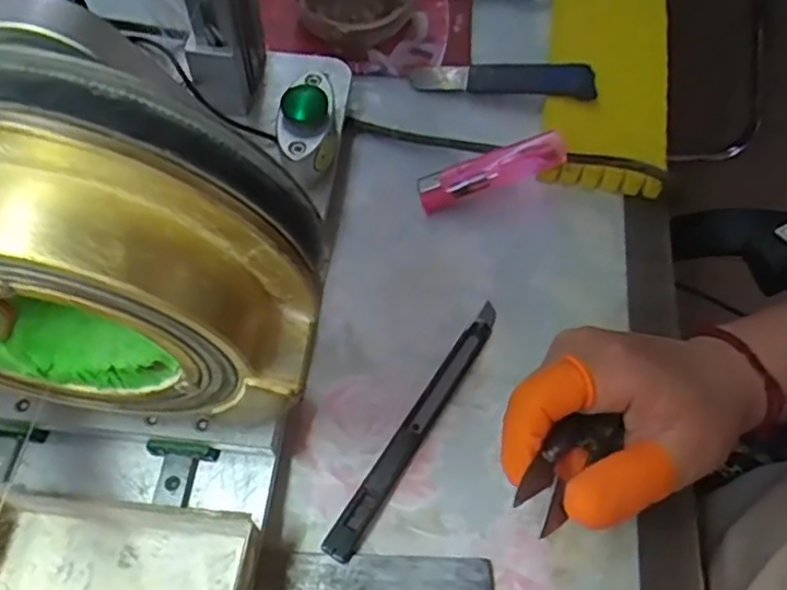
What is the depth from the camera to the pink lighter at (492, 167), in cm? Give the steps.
Edge pixels: (419, 197), (565, 145)
Physical size parallel to the image plane ≈ 8.2 cm
Size in pixels = √((565 − 419)² + (197 − 145)²) = 155 px
Focal length ≈ 700 px
Distance from the camera = focal length × physical size ÷ size in pixels = 700 × 8.2 ÷ 155 = 37.0 cm
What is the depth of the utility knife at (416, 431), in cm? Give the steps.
Edge pixels: (496, 313), (332, 558)
Physical size parallel to the image plane ≈ 13.3 cm
Size in pixels = √((496 − 332)² + (558 − 313)²) = 295 px
Distance from the camera = focal length × physical size ÷ size in pixels = 700 × 13.3 ÷ 295 = 31.6 cm
